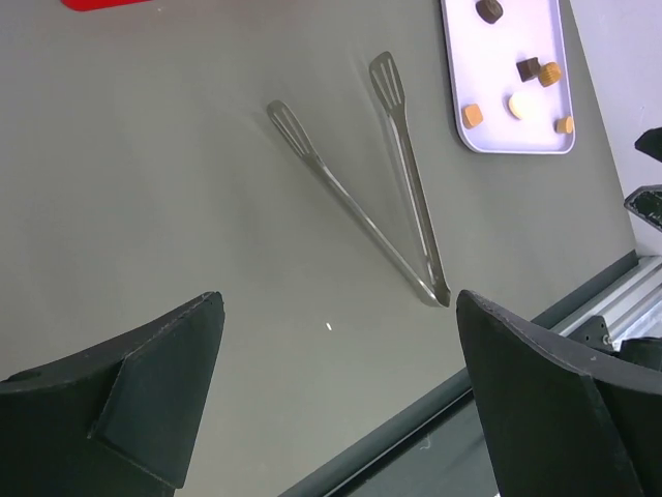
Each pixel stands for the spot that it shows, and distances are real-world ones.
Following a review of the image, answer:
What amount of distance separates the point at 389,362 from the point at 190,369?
1.086ft

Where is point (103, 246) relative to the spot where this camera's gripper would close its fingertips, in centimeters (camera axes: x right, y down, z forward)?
(-18.1, -2.1, 16.1)

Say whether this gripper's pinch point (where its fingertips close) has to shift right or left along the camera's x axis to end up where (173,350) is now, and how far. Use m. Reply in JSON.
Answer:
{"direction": "left", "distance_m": 0.044}

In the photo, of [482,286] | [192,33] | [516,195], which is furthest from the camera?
[516,195]

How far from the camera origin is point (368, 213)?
421 mm

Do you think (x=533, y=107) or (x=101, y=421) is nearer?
(x=101, y=421)

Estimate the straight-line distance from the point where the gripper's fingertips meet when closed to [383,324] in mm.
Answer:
283

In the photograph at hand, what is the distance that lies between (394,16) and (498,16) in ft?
0.52

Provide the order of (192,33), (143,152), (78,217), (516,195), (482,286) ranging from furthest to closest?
(516,195), (482,286), (192,33), (143,152), (78,217)

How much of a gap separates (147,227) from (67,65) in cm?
13.5

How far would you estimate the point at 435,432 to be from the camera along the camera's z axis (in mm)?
443

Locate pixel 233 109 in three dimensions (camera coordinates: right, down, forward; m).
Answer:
(-0.093, -0.126, 0.363)

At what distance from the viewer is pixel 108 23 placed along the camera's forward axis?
0.32 metres

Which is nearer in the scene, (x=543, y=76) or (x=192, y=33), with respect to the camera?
(x=192, y=33)

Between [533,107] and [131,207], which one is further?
[533,107]

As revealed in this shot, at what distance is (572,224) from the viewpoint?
57.8 cm

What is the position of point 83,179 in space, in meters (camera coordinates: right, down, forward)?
(-0.194, -0.053, 0.307)

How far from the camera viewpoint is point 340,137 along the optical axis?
41.2cm

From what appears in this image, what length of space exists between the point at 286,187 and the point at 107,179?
0.15 m

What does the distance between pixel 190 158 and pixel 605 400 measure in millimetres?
341

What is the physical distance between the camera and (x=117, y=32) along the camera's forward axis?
0.32 meters

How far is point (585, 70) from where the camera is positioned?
24.31 inches

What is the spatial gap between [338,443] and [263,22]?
412mm

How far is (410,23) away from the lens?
18.24 inches

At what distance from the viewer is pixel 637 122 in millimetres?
635

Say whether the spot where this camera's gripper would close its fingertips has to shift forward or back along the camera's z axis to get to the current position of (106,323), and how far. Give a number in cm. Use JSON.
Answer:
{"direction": "forward", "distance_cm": 15.8}

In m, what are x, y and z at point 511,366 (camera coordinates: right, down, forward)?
(0.044, 0.029, 0.101)
